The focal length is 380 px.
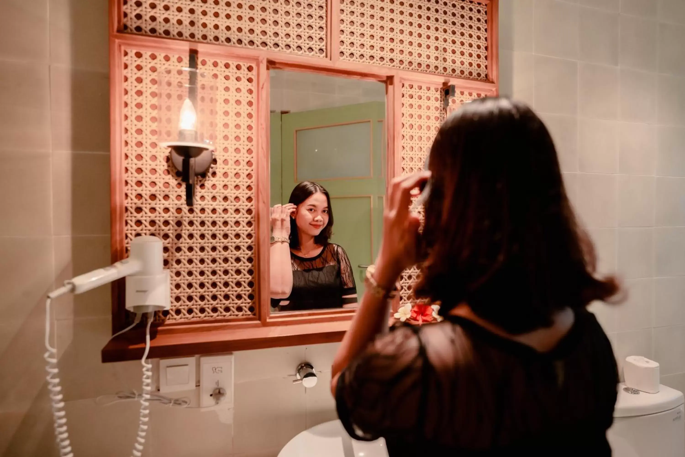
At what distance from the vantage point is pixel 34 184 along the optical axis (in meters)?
0.83

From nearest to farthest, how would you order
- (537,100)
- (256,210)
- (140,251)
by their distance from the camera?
(140,251), (256,210), (537,100)

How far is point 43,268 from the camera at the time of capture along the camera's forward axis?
2.77ft

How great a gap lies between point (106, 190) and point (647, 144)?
1746 mm

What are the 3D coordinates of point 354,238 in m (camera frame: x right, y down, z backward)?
(0.04, 0.03, -1.07)

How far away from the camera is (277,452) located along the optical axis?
1003 mm

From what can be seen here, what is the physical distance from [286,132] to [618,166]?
3.87ft

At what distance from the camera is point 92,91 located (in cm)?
86

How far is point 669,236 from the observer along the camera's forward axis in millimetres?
1426

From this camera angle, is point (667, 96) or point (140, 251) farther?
point (667, 96)

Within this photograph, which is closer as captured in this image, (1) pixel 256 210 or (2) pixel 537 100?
(1) pixel 256 210

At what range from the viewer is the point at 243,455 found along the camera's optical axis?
975 mm

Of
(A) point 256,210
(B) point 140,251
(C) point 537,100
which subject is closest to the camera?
(B) point 140,251

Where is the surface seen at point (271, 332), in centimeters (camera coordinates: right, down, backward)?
(-17, 25, -91)

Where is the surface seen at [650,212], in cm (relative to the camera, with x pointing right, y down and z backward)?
(113, -6, -140)

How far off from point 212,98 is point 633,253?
149 cm

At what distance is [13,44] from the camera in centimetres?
82

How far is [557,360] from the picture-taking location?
494mm

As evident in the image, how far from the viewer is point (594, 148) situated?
1322 millimetres

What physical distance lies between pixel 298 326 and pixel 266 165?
41 cm

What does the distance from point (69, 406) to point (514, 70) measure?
1534mm

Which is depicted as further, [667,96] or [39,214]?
[667,96]

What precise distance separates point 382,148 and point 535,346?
70 cm
